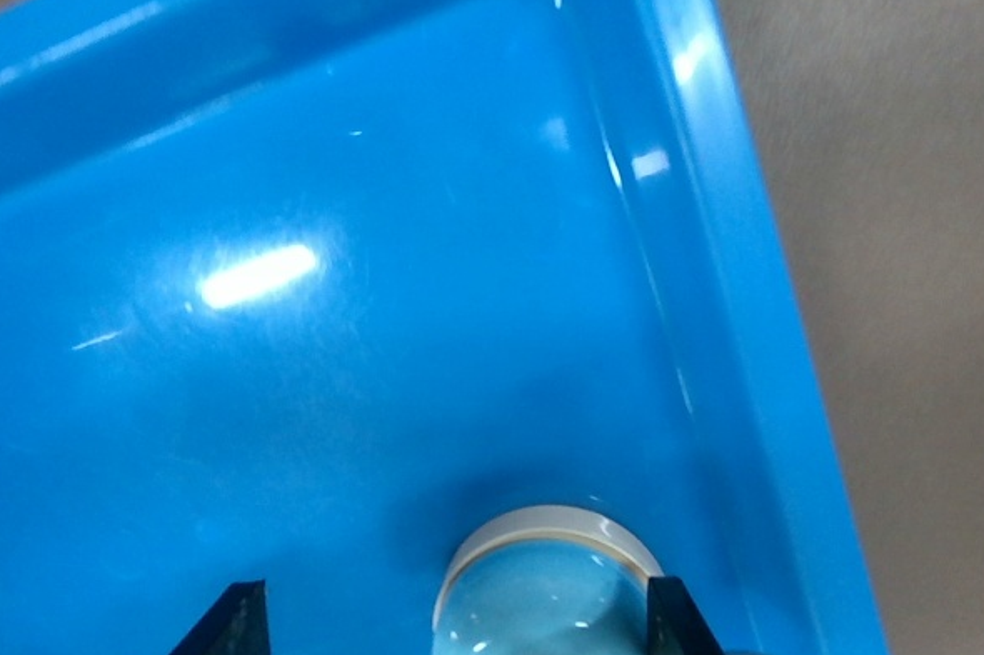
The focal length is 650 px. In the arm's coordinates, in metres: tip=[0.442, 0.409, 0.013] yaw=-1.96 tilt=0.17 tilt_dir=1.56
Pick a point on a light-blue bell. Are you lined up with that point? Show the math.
Light-blue bell: pixel (546, 637)
Spot straight below the gripper: (456, 590)
Gap right in the picture ≈ 0.024 m
Gap up in the picture ≈ 0.001 m
Picture right, in the arm's axes = (cos(yaw), sin(yaw)) = (cos(-1.96), sin(-1.96)) = (-0.379, -0.925)
Picture up, in the arm's axes = (-sin(yaw), cos(yaw)) = (0.925, -0.379)
Move = gap right * picture right + gap up * picture up = 0.024 * (-0.379, -0.925) + 0.001 * (0.925, -0.379) = (-0.008, -0.023) m
Target = tip + move = (0.442, 0.409) + (-0.008, -0.023) = (0.434, 0.386) m
Length of the move = sqrt((-0.008)^2 + (-0.023)^2) = 0.024 m
Lined up (within 0.02 m)? 0.024 >= 0.02, so no
